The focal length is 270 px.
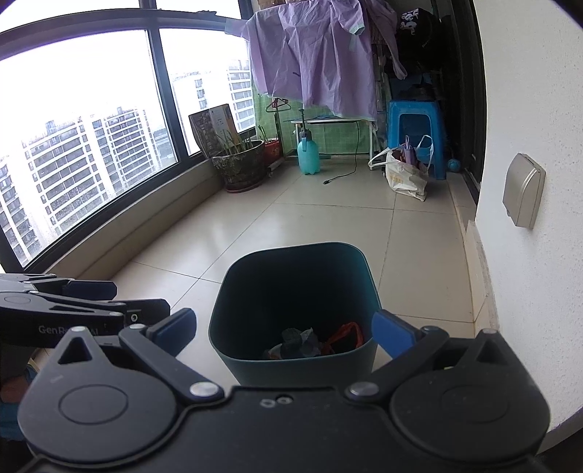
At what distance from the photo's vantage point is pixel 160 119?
1221 millimetres

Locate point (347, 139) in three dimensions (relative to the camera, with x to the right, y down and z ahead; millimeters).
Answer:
(348, -679, 1569)

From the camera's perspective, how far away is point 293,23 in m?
1.08

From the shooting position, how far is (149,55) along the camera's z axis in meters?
1.02

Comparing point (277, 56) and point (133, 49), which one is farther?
point (277, 56)

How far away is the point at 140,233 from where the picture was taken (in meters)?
1.14

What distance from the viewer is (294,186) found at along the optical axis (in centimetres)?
145.4

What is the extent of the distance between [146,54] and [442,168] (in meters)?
1.69

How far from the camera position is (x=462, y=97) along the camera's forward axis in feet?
3.23

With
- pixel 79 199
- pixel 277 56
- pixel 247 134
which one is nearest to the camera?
pixel 79 199

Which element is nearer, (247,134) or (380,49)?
(380,49)

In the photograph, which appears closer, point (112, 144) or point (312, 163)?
point (112, 144)

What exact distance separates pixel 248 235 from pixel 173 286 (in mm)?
363

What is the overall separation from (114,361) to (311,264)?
40.3 centimetres

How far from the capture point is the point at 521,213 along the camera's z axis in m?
0.31

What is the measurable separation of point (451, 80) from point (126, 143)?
172.2cm

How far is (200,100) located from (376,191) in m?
1.20

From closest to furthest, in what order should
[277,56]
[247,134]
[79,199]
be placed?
[79,199] → [277,56] → [247,134]

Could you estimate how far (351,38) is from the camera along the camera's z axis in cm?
103.1

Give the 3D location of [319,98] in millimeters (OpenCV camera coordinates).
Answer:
(151, -794, 1273)

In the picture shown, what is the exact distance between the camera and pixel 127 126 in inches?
41.24

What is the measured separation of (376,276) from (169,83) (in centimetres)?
141.6

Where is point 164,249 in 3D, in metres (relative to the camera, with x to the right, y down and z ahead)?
(-0.563, 0.006, 1.112)
